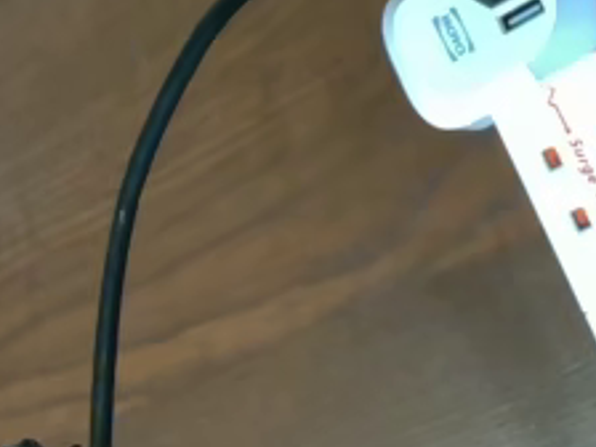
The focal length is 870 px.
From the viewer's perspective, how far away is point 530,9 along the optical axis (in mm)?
246

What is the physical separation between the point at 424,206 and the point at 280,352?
0.087m

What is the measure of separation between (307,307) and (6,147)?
0.170 meters

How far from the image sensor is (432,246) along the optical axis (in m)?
0.328

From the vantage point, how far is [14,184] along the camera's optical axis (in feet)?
1.404

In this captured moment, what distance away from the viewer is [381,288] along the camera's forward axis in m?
0.339

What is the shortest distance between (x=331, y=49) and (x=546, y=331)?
0.138m

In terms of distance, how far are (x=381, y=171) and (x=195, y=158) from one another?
0.282ft

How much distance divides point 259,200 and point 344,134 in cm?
4.7

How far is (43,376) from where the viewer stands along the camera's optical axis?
425 millimetres

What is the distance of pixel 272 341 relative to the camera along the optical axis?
14.36 inches

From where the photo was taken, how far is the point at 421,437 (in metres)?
0.334

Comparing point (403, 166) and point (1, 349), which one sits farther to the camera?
point (1, 349)

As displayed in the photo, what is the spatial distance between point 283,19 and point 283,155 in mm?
55

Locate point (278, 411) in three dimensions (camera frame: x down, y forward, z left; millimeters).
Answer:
(76, 365, 6)

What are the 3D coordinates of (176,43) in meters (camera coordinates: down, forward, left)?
(-0.077, 0.380, 0.049)

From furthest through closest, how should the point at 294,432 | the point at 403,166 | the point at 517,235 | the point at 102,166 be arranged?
the point at 102,166 → the point at 294,432 → the point at 403,166 → the point at 517,235

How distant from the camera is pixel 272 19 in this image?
0.357 meters

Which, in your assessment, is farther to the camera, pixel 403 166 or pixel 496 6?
pixel 403 166

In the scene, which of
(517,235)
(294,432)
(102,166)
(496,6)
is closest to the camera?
(496,6)

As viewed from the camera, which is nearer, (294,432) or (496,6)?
(496,6)

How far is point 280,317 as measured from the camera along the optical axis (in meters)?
0.362

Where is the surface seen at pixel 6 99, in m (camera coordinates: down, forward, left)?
(-0.058, 0.428, 0.131)
